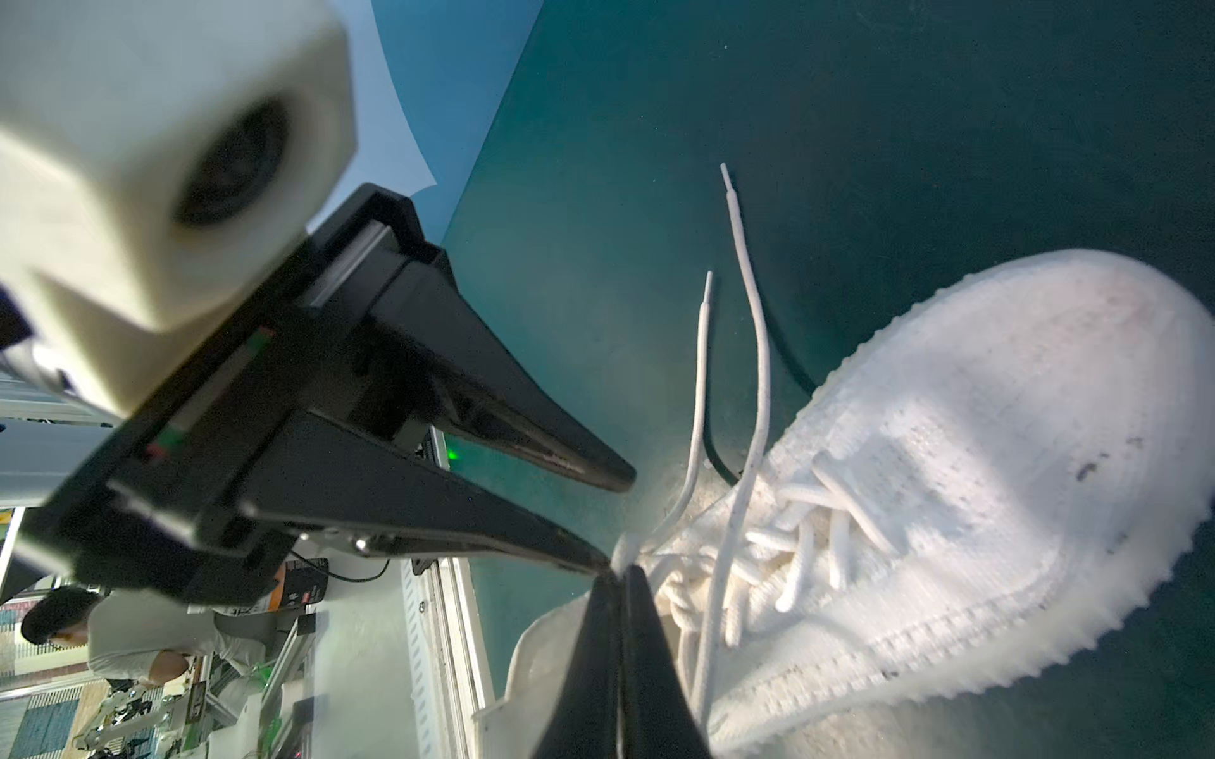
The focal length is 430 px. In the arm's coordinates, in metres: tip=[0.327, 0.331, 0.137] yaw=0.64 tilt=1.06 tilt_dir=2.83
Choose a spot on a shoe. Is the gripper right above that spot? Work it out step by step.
Shoe: pixel (984, 488)
Where the gripper would land: (753, 563)
Error right in the image ≈ 0.060 m
Error up in the image ≈ 0.020 m
Image right, in the arm's axes = (cos(yaw), sin(yaw)) = (cos(0.64), sin(0.64)) = (0.802, 0.597)
Image up, in the arm's axes = (-sin(yaw), cos(yaw)) = (-0.597, 0.802)
Move = error right × image right + error up × image up = 0.060 × (0.802, 0.597) + 0.020 × (-0.597, 0.802) = (0.036, 0.052) m
Goal = tip + move = (0.327, 0.331) + (0.036, 0.052) = (0.363, 0.383) m
Distance to move = √(0.036² + 0.052²) = 0.063 m
Lined up (within 0.02 m)? 0.063 ≥ 0.02, so no
